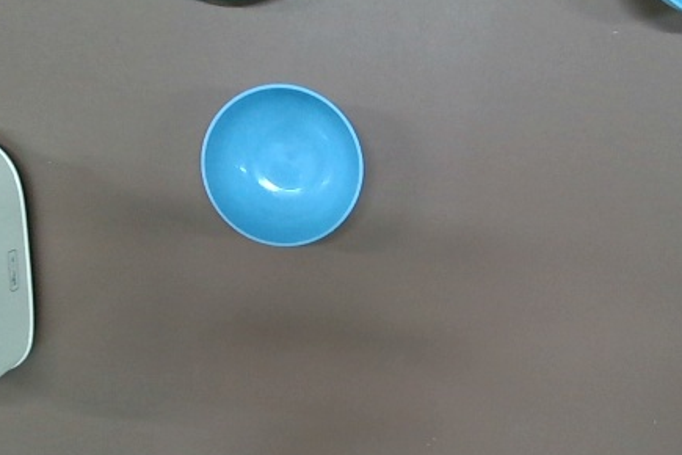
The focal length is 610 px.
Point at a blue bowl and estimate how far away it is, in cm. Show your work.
Pixel: (281, 149)
Opposite edges: (201, 165), (362, 165)
Span in the image = 362 - 201 = 161 px
Physical span ≈ 13.6 cm
Distance from the camera = focal length * physical span / span in the image = 610 * 13.6 / 161 = 51.5 cm
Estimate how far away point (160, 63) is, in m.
0.530
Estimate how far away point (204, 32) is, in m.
0.523
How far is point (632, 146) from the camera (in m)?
0.558
